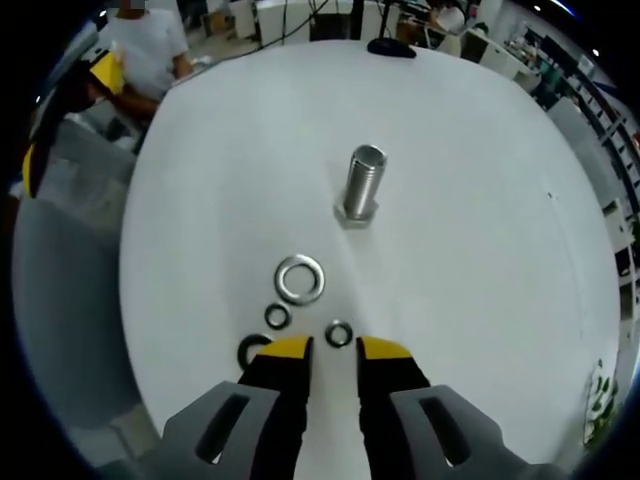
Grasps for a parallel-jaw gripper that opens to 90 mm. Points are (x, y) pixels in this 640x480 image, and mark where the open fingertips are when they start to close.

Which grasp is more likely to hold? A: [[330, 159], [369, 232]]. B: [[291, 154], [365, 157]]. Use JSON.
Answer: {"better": "A", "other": "misses"}

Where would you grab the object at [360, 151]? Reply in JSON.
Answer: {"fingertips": [[338, 178], [384, 203]]}

